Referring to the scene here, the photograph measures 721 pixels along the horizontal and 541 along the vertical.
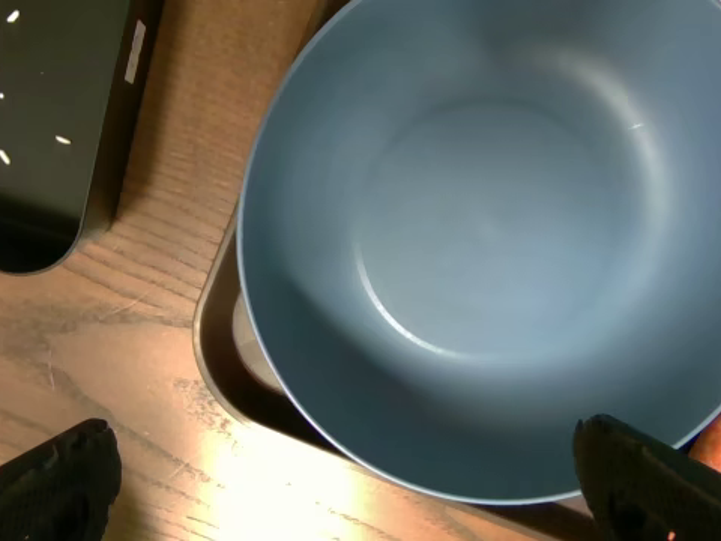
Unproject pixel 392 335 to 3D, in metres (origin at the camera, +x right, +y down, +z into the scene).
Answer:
(0.014, 0.030, 0.222)

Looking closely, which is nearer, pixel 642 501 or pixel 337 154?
pixel 642 501

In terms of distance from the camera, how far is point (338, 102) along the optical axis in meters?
0.184

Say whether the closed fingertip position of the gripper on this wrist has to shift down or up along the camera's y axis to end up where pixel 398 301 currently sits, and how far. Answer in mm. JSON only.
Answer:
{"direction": "up", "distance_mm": 20}

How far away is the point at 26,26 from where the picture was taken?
0.643 feet

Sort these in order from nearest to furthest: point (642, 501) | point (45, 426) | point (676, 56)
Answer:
point (642, 501), point (676, 56), point (45, 426)

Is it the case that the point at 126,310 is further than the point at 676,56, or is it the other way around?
the point at 126,310

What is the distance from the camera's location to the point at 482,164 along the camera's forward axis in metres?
0.211

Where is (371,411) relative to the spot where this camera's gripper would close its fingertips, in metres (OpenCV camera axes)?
(0.009, 0.023, 0.105)

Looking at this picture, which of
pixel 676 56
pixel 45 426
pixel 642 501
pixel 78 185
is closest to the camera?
pixel 642 501

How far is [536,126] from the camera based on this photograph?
0.209 metres

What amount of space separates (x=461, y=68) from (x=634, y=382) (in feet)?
0.488

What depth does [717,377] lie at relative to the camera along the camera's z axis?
7.42 inches

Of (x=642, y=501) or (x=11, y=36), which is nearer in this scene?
(x=642, y=501)

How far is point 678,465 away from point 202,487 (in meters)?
0.222

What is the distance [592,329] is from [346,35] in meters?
0.162

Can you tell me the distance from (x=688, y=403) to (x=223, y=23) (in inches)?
9.48

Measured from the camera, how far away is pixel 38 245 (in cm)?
20.4

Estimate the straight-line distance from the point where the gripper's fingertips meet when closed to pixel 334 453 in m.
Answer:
0.140

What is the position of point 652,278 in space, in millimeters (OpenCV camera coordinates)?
(125, 4, 212)

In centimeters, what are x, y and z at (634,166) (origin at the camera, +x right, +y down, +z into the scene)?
(11.5, -4.4, 20.8)

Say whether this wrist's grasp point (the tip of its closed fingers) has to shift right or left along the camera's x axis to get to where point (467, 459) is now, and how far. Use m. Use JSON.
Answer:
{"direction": "right", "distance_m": 0.048}

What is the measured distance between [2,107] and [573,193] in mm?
248

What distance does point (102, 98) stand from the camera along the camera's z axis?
0.202 m

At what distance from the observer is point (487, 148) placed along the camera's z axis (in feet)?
0.689

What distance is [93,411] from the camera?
22.8 cm

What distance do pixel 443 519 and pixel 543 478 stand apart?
2.99 inches
